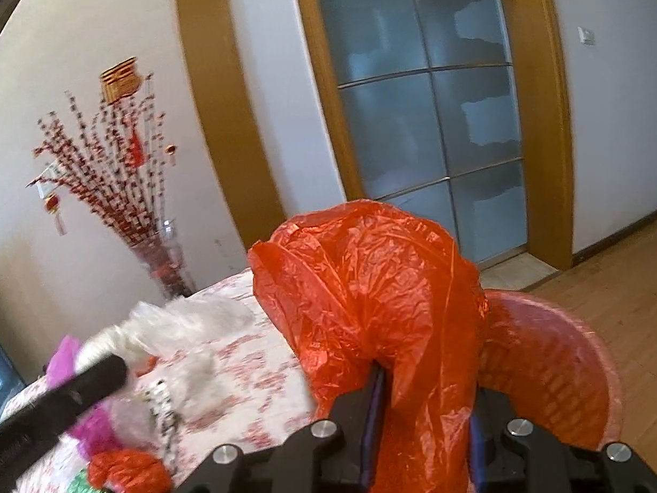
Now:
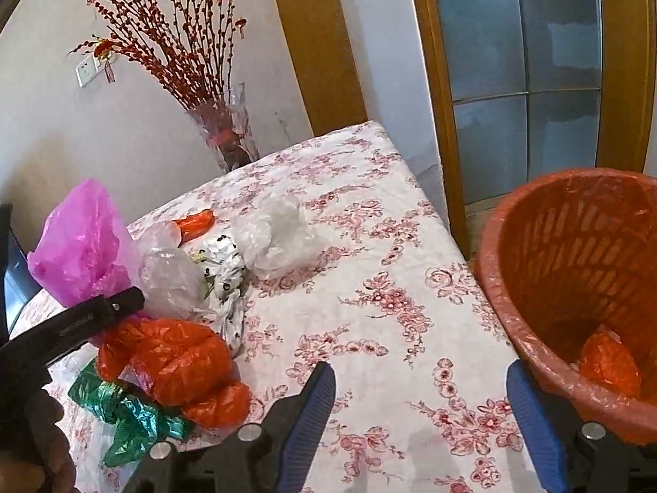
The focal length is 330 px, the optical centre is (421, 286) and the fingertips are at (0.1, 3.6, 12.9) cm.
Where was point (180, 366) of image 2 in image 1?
[138, 482]
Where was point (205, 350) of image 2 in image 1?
[152, 472]
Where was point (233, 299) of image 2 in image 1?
[169, 434]
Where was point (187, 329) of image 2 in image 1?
[140, 458]
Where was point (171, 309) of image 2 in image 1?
[132, 440]
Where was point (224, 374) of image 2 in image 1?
[165, 487]
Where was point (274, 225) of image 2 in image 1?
[191, 380]
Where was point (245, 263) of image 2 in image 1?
[174, 409]
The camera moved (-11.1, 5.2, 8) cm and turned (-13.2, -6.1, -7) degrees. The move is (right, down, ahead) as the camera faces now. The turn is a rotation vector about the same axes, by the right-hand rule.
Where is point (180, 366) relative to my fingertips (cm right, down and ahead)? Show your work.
Match in image 1: (138, 482)
Lens distortion: too large to triangulate
Depth by eye: about 14.4 cm
Right of the camera: about -13.5 cm
Down from the camera: about 4.5 cm
Offset = (right, down, depth) - fingertips = (-13.5, 4.5, 14.4) - (0.1, 3.6, 12.9) = (-13.6, 0.9, 1.5) cm
Between the fingers? no
